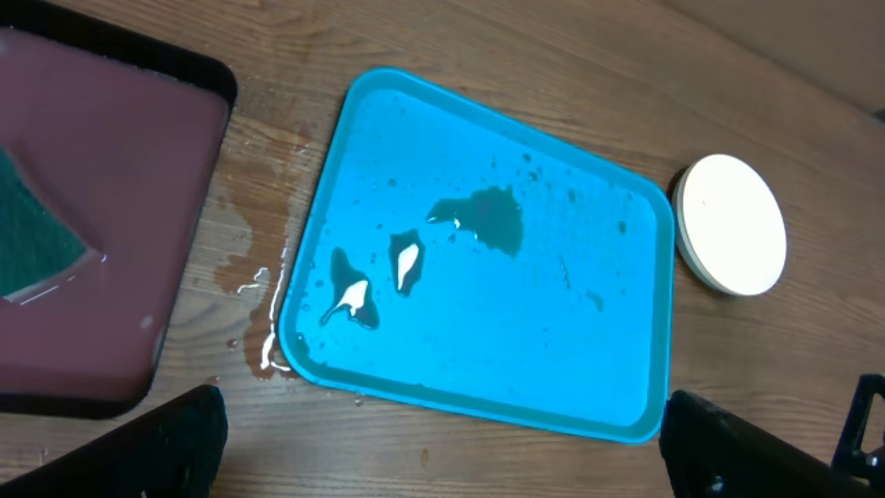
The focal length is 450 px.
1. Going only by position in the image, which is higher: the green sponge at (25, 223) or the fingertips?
In the image, the green sponge at (25, 223) appears higher than the fingertips.
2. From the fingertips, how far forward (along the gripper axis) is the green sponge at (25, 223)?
The green sponge at (25, 223) is 19.5 cm ahead.
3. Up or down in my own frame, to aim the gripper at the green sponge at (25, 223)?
Move down.
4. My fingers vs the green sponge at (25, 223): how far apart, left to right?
Probably 27.1 cm left.
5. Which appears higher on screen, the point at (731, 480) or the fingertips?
In the image, the fingertips appear higher than the point at (731, 480).
